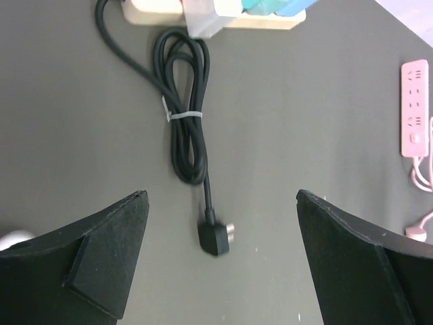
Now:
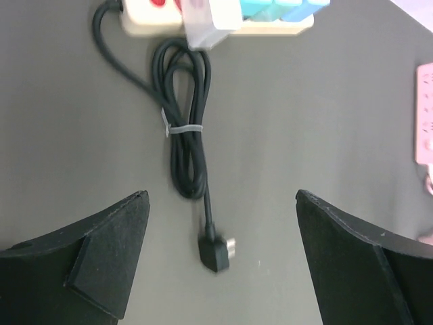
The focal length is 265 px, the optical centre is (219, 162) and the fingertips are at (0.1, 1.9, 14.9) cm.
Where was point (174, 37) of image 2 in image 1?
[175, 27]
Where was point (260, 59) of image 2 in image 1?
[255, 51]
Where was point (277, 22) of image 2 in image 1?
[272, 16]
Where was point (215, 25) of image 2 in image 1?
[217, 12]
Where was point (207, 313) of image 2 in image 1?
[207, 296]
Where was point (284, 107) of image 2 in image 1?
[278, 99]
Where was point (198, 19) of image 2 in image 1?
[199, 8]
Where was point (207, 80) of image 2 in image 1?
[206, 68]
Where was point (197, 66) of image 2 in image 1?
[197, 54]
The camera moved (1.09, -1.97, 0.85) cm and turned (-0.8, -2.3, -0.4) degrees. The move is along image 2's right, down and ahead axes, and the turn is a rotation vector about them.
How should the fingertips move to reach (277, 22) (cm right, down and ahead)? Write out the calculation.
Same point in image 1: (272, 16)
Lens distortion: small
Without the rotation = (272, 16) rotated by (0.8, 2.3, 0.4) degrees = (285, 10)
Shift in y = 10 - 22 = -12 px
Pixels from centre = 10 - 162 = -152 px
Depth = (focal length * move down - pixels from centre * move ahead) / shift = (265 * (-1.97) - (-152) * 0.85) / (-12) = (-522.05 - (-129.2)) / (-12) = -392.85 / (-12) = 32.7 cm
Right of the camera: about 7.2 cm
Down from the camera: about -17.4 cm
Offset = (right, down, depth) - fingertips = (7.2, -17.4, 32.7) - (0.1, 1.9, 14.9) = (7.1, -19.3, 17.8) cm
Between the fingers? no
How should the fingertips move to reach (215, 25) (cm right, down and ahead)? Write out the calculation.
Same point in image 1: (217, 12)
Lens distortion: small
Without the rotation = (217, 12) rotated by (0.8, 2.3, 0.4) degrees = (229, 7)
Shift in y = 7 - 25 = -18 px
Pixels from centre = 7 - 162 = -155 px
Depth = (focal length * move down - pixels from centre * move ahead) / shift = (265 * (-1.97) - (-155) * 0.85) / (-18) = (-522.05 - (-131.75)) / (-18) = -390.3 / (-18) = 21.7 cm
Right of the camera: about -0.4 cm
Down from the camera: about -11.4 cm
Offset = (right, down, depth) - fingertips = (-0.4, -11.4, 21.7) - (0.1, 1.9, 14.9) = (-0.5, -13.3, 6.8) cm
Between the fingers? no
